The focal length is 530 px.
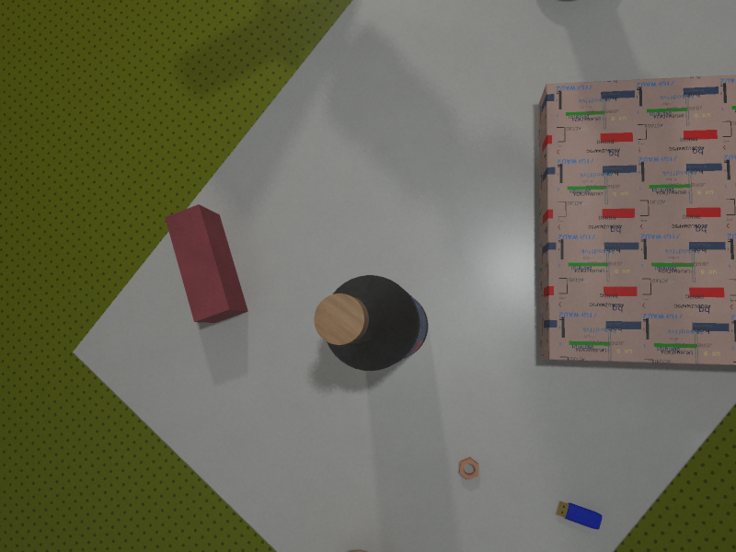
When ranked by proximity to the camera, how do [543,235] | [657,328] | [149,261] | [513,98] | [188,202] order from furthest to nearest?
1. [188,202]
2. [149,261]
3. [513,98]
4. [543,235]
5. [657,328]

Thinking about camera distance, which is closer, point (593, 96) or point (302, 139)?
point (593, 96)

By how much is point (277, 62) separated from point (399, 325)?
118.1cm

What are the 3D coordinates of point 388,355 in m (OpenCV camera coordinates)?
(0.016, 0.060, 0.403)

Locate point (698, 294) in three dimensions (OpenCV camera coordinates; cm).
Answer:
(31.7, 1.8, 51.3)

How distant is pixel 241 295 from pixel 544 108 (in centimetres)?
39.8

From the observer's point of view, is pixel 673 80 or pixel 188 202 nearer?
pixel 673 80

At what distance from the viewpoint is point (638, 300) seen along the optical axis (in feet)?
1.71

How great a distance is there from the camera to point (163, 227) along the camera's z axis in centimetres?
138.7

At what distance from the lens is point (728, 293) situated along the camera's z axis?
509 millimetres

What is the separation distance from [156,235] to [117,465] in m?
0.59

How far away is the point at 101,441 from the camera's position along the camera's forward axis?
4.437ft

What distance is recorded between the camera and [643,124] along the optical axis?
1.762 feet

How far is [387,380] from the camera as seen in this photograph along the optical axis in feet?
1.98

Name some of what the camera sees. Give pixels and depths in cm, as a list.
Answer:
- nut [473, 473]: 57.1 cm
- bottle [375, 323]: 35.4 cm
- block [206, 265]: 59.3 cm
- plug [580, 514]: 55.0 cm

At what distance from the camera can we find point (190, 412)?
0.64 metres

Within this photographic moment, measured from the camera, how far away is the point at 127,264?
4.567 feet

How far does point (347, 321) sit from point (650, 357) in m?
0.35
